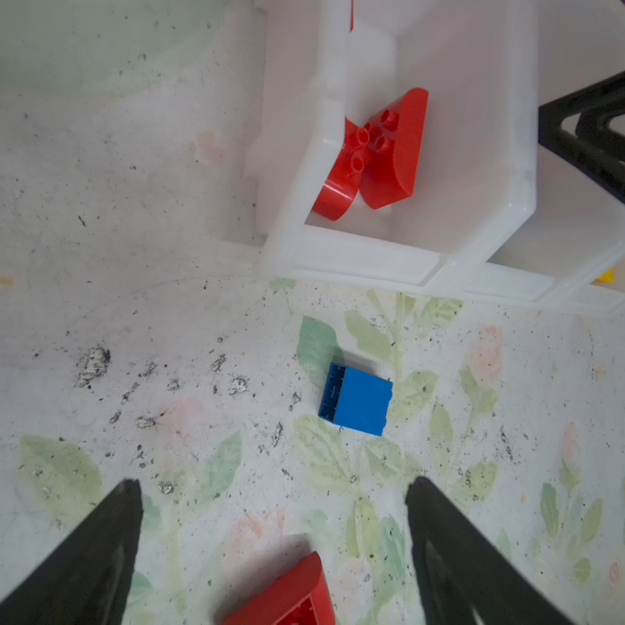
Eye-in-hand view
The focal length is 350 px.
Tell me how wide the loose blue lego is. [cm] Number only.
3.9
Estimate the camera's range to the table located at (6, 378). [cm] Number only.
13.8
